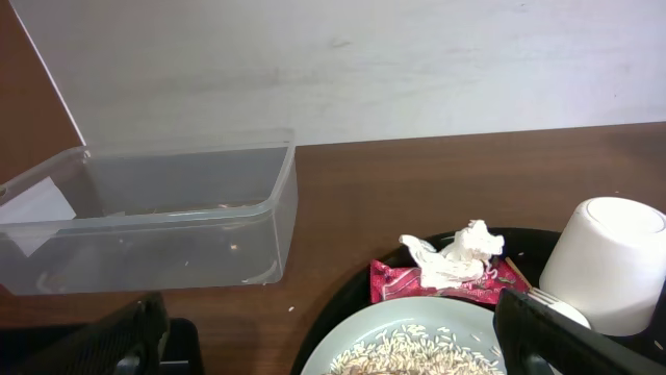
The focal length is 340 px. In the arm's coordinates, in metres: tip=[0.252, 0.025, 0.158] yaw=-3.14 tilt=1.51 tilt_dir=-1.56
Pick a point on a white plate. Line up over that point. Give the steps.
White plate: pixel (433, 313)
Where the gripper would land: below the image
Offset right in the image ≈ 0.066 m
Offset up in the image ≈ 0.120 m
Image right, in the arm's axes = (cos(yaw), sin(yaw)) = (cos(-3.14), sin(-3.14)) = (-1.000, -0.002)
Image up, in the arm's axes = (-sin(yaw), cos(yaw)) = (0.002, -1.000)
Move = offset right · image right + offset up · image up = 0.066 · (-1.000, -0.002) + 0.120 · (0.002, -1.000) = (-0.066, -0.120) m
Goal = tip + move = (0.252, 0.025) + (-0.066, -0.120) = (0.186, -0.095) m
Length of the move = √((-0.066)² + (-0.120)²) = 0.137 m
Lined up before moving (within 0.02 m)? 0.137 ≥ 0.02, so no
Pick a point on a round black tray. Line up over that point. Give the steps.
Round black tray: pixel (528, 243)
Where the gripper would land: below the image
Offset right in the image ≈ 0.178 m
Offset up in the image ≈ 0.195 m
Image right, in the arm's axes = (cos(yaw), sin(yaw)) = (cos(-3.14), sin(-3.14)) = (-1.000, -0.002)
Image up, in the arm's axes = (-sin(yaw), cos(yaw)) = (0.002, -1.000)
Move = offset right · image right + offset up · image up = 0.178 · (-1.000, -0.002) + 0.195 · (0.002, -1.000) = (-0.178, -0.195) m
Goal = tip + move = (0.252, 0.025) + (-0.178, -0.195) = (0.074, -0.170) m
Length of the move = √((-0.178)² + (-0.195)²) = 0.264 m
Lined up before moving (within 0.02 m)? 0.264 ≥ 0.02, so no
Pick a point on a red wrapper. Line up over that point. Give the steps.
Red wrapper: pixel (393, 281)
Where the gripper would land: below the image
Offset right in the image ≈ 0.040 m
Offset up in the image ≈ 0.154 m
Image right, in the arm's axes = (cos(yaw), sin(yaw)) = (cos(-3.14), sin(-3.14)) = (-1.000, -0.002)
Image up, in the arm's axes = (-sin(yaw), cos(yaw)) = (0.002, -1.000)
Move = offset right · image right + offset up · image up = 0.040 · (-1.000, -0.002) + 0.154 · (0.002, -1.000) = (-0.040, -0.154) m
Goal = tip + move = (0.252, 0.025) + (-0.040, -0.154) = (0.212, -0.129) m
Length of the move = √((-0.040)² + (-0.154)²) = 0.159 m
Lined up before moving (within 0.02 m)? 0.159 ≥ 0.02, so no
